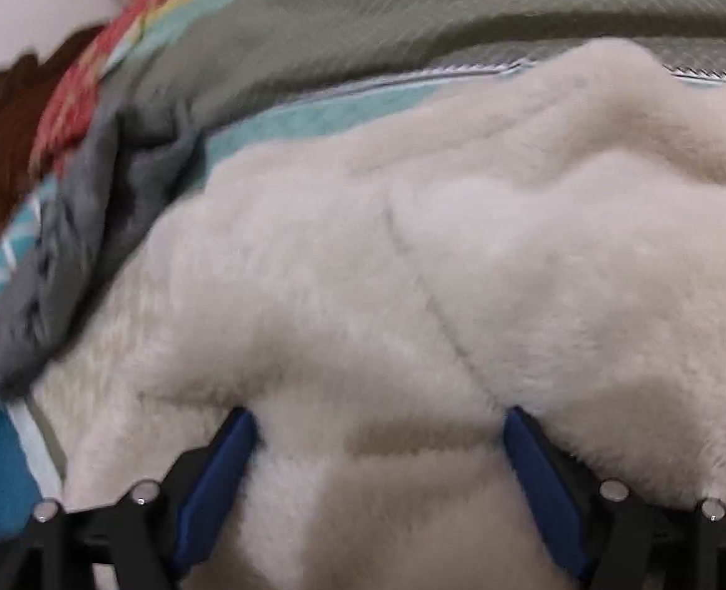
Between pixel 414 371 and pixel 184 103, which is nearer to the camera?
pixel 414 371

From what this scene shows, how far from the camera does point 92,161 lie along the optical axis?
27.6cm

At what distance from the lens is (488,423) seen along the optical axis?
0.332 feet

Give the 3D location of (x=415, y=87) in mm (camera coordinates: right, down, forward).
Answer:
(37, -156, 256)

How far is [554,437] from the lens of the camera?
9.1cm

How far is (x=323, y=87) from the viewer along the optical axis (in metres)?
0.314

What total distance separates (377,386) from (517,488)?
0.161 feet

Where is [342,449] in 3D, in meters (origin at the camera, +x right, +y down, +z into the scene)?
(-0.006, 0.043, 0.102)

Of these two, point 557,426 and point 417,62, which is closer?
point 557,426

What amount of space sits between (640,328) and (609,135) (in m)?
0.084

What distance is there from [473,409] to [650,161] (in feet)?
0.373

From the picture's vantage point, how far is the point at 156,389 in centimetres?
12.3

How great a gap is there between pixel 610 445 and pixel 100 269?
42.8 centimetres

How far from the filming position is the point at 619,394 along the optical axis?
0.260 feet

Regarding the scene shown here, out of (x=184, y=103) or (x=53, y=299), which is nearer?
(x=53, y=299)

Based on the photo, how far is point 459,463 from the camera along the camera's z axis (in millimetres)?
97

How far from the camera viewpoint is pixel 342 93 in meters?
0.292
